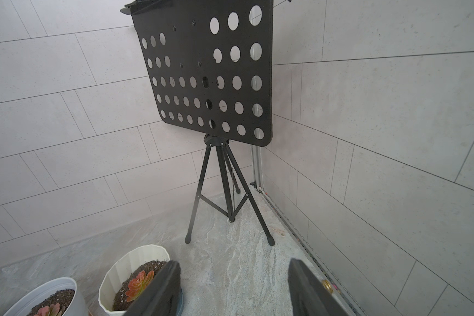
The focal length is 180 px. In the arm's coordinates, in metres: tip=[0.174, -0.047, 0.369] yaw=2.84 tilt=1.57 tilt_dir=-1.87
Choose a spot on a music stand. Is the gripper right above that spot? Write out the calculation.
Music stand: pixel (203, 29)
Going straight down, the gripper lands: below the image
Offset right in the image: about -0.037 m
Offset up in the image: about 0.351 m
Image right, in the arm's axes = (cos(yaw), sin(yaw)) = (cos(2.84), sin(2.84)) = (-0.955, 0.297)
Image up, in the arm's axes = (-sin(yaw), cos(yaw)) = (-0.297, -0.955)
Move = offset right * image right + offset up * image up = -0.037 * (-0.955, 0.297) + 0.351 * (-0.297, -0.955) = (-0.069, -0.346) m
Goal = tip + move = (0.174, -0.047) + (-0.069, -0.346) = (0.105, -0.393) m
Distance to move = sqrt((-0.069)^2 + (-0.346)^2) = 0.353 m
Lined up (within 0.02 m)? 0.353 >= 0.02, so no
